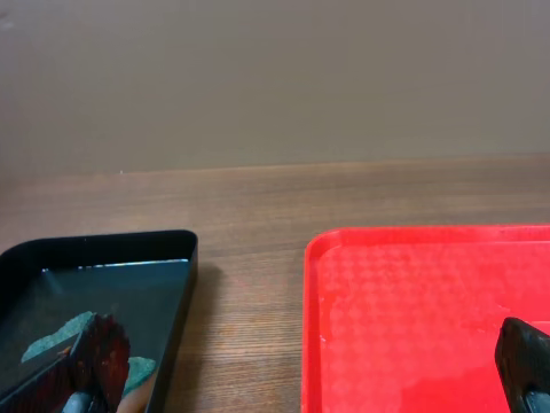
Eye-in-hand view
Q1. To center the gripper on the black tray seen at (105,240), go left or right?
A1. Left.

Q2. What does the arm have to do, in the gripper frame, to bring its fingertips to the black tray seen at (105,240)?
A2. Left: 20.6 centimeters; down: 12.0 centimeters; forward: 24.6 centimeters.

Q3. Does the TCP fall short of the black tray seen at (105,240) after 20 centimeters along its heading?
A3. Yes.

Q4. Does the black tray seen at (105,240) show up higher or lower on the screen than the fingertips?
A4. Higher.

